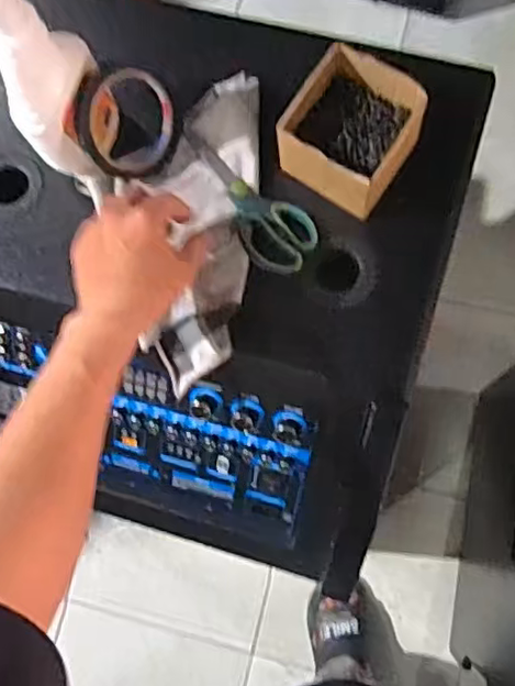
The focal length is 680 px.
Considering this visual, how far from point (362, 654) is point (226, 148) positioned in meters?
1.044

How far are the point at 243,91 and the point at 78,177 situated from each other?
172 mm

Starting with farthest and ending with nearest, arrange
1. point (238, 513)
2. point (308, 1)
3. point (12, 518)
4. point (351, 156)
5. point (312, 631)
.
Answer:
point (308, 1), point (312, 631), point (238, 513), point (351, 156), point (12, 518)

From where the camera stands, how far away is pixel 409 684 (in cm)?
129.0

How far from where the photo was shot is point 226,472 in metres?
0.711

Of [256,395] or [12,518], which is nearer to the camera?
[12,518]

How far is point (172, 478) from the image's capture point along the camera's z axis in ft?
2.445

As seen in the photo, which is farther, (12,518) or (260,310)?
(260,310)

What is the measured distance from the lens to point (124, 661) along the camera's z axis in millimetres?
1363

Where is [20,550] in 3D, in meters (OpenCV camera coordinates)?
(-0.146, 0.128, 0.416)

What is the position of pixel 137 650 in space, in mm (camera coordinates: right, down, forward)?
(-245, 630, 1370)

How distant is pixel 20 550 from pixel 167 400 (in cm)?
28.2

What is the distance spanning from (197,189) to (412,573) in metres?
0.997

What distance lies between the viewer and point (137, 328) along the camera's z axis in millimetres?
506

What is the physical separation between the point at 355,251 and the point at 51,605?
382 millimetres

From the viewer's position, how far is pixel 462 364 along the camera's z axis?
1516 mm

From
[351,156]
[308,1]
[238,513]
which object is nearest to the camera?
[351,156]

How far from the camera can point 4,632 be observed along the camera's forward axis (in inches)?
13.03

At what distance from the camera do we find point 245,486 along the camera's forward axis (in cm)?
71.9

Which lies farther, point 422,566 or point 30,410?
point 422,566

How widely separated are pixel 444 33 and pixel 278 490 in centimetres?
133.3

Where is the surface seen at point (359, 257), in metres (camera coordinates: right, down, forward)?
(0.092, -0.075, 0.617)

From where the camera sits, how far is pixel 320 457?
65.1 centimetres
